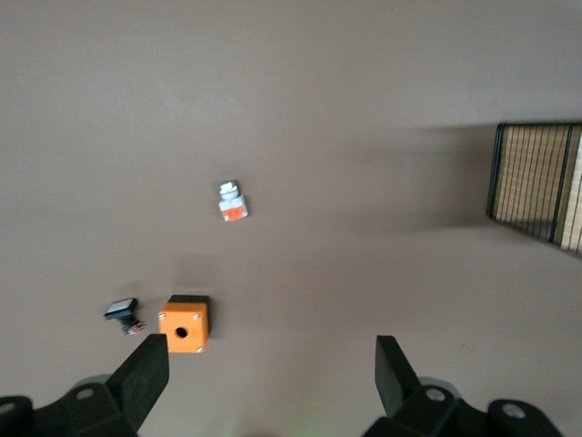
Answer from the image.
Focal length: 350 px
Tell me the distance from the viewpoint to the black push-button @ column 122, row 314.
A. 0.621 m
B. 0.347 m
A.

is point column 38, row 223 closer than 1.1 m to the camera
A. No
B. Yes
B.

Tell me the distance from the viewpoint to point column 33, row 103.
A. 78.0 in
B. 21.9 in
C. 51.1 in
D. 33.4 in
B.

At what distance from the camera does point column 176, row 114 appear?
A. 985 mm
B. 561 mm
B.

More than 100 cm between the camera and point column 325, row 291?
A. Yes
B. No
B.

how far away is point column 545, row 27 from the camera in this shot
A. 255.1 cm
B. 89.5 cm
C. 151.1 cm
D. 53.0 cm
D.

